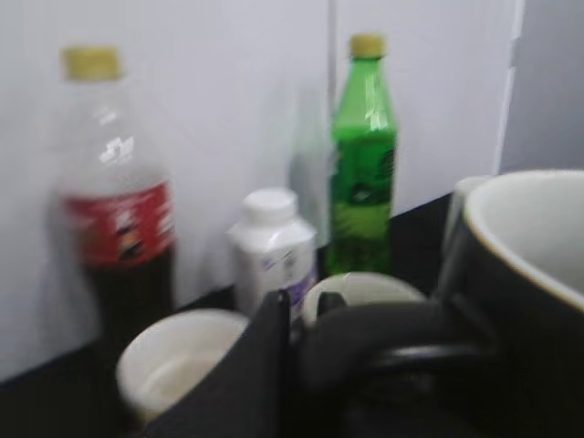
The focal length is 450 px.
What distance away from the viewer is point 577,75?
2.246 ft

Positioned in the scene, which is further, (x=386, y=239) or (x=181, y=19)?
(x=386, y=239)

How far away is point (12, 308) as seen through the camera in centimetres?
32.8

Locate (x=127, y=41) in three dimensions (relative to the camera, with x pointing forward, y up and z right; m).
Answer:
(0.329, 0.118, -0.120)

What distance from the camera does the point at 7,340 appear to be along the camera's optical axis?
33.0 centimetres

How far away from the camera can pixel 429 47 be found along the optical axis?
576mm

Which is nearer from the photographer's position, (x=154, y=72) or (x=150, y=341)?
(x=150, y=341)

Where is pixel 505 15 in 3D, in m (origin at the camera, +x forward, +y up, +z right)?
(0.682, 0.283, 0.320)

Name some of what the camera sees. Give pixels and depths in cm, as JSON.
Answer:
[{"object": "bright green soda bottle", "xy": [362, 155], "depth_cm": 38.4}, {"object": "dark cola bottle", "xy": [118, 202], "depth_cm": 25.9}, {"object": "white jar", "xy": [273, 249], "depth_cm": 33.1}]

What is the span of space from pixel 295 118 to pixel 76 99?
0.678ft

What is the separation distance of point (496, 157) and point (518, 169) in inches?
1.61

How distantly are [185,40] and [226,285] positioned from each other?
233 mm

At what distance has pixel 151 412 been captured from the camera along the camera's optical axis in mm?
206

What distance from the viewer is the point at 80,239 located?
272 mm

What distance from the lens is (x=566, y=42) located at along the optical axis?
0.69m

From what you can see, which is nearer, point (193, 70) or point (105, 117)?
point (105, 117)

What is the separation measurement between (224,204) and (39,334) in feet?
0.59

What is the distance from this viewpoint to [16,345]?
0.34m
